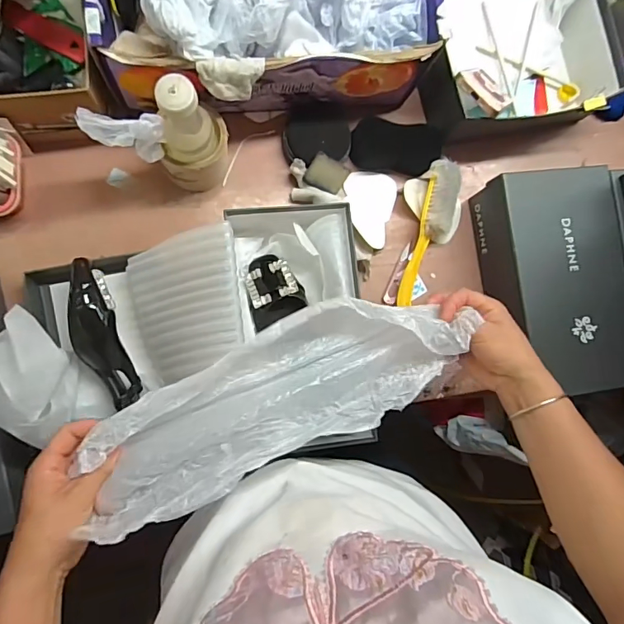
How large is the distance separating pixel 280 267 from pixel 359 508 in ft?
1.041

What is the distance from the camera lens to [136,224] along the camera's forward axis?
0.638 metres

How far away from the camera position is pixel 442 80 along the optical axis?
62.2cm

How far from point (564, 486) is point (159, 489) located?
1.185 ft

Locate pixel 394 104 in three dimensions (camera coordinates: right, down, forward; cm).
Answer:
(11.9, -30.0, 67.3)

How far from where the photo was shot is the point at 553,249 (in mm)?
608

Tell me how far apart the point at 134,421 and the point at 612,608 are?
1.391ft

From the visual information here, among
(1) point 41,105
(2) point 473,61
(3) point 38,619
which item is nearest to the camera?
(3) point 38,619

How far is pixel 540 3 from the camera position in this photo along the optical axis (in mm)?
678

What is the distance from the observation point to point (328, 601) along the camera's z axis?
27.1 centimetres

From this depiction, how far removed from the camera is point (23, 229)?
607 mm

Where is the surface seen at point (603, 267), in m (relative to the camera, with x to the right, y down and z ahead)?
(0.384, -0.059, 0.614)

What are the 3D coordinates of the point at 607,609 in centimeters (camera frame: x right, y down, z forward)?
(24.0, 24.1, 37.8)

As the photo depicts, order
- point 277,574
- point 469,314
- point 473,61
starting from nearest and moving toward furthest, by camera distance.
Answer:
1. point 277,574
2. point 469,314
3. point 473,61

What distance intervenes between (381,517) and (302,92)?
51.0cm

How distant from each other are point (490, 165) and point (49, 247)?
2.078 ft

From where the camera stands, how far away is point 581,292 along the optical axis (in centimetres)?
60.8

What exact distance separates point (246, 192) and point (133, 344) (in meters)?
0.262

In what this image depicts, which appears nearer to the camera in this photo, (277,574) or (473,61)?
(277,574)

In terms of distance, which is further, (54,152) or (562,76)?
(562,76)

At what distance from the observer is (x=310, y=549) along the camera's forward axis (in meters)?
0.332

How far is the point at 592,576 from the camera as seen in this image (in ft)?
1.280

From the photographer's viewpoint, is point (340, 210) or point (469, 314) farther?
point (340, 210)
